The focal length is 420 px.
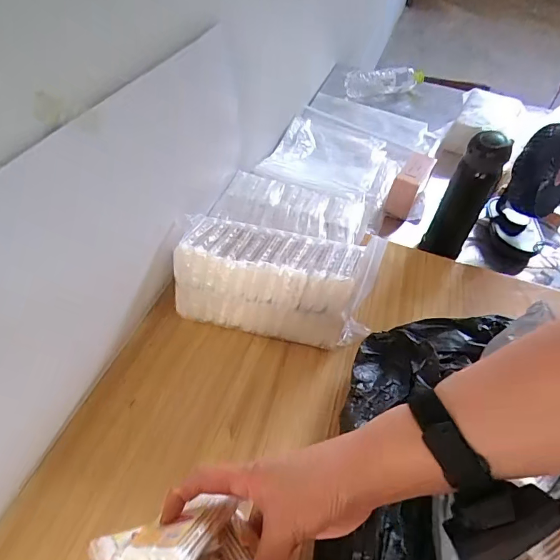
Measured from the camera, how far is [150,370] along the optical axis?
1.548ft

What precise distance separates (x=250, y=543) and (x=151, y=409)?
0.19 meters

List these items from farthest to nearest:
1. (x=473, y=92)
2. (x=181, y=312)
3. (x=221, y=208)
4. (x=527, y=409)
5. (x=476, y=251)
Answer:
(x=473, y=92) → (x=476, y=251) → (x=221, y=208) → (x=181, y=312) → (x=527, y=409)

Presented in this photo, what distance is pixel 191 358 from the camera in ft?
1.61

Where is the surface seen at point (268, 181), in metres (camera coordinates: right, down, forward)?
(-0.018, -0.149, 0.625)

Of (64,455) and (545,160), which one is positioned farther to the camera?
(545,160)

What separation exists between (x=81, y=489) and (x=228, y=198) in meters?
0.38

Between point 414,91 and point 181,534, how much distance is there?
1202 mm

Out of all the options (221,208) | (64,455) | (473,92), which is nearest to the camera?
(64,455)

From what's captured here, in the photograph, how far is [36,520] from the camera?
36.6cm

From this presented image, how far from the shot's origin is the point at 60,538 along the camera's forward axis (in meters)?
0.36

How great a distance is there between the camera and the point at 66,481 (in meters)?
0.39

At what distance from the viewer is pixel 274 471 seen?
0.964 ft

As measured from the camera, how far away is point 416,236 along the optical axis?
50.00 inches

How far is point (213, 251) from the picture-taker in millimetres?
453

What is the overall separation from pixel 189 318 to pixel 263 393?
132 mm

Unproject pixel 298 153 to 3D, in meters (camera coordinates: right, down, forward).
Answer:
(0.039, -0.261, 0.861)

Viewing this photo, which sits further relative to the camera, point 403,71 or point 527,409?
point 403,71

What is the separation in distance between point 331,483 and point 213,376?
23.3 cm

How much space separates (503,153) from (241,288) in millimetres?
396

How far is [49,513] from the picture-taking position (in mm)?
372

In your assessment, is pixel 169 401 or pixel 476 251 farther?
pixel 476 251

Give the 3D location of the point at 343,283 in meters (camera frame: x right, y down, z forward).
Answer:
(0.067, 0.004, 0.442)
